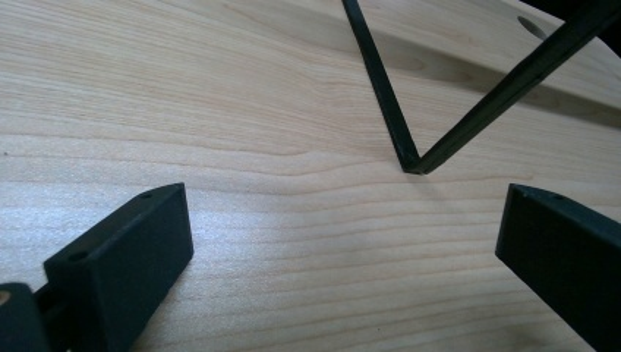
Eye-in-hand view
Can you see whether the spot at (397, 126) or the spot at (394, 317) is farther from the camera? -> spot at (397, 126)
Which lies at a shorter distance from the camera: the spot at (311, 266) or the spot at (469, 200)? -> spot at (311, 266)
How far does the camera sit from the spot at (362, 310)? Give it in millimeters. Number only. -> 113
Straight-line distance, the spot at (469, 200) to the spot at (362, 310)? Give it in millimeters. Number only. -> 101
What distance separates the spot at (397, 126) from the spot at (164, 176)? Give it in millimeters. Number only. -> 127
Kindly provide the distance between the spot at (459, 185) and the spot at (394, 317). Give it in millimeters. Number only. -> 95
the spot at (459, 185) vs the spot at (164, 176), which is further away -> spot at (459, 185)
